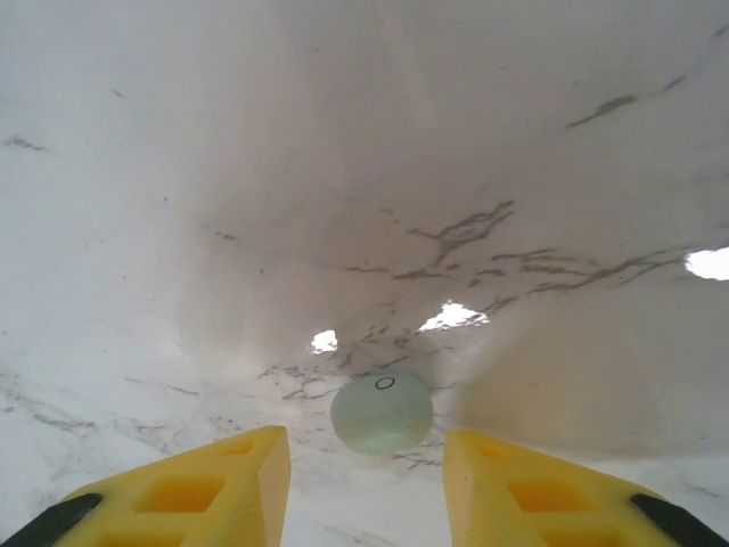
Would point 705,447 be farther from the viewpoint than point 99,344? -> no
Which has the larger depth value, point 628,315 or point 240,256? -> point 240,256
Tell me how far into the scene the pale green earbud at 382,414 sits, measured from the camera. Give it in centimetres. No need to be exact. -> 9 centimeters
State how much farther from the camera point 114,324 is than point 469,205. Give it in centimetres. No need to be exact. -> 5 centimeters
What's the depth of point 351,373 in this frame? Give it in centimetres. No need to be exact. -> 10 centimeters
How far apart, point to point, are point 240,256 and point 469,205? Give it in centimetres. No need to be exact. -> 5 centimeters
what's the real distance point 114,324 to point 351,373
Give it in centimetres. No need to be exact. -> 7 centimeters
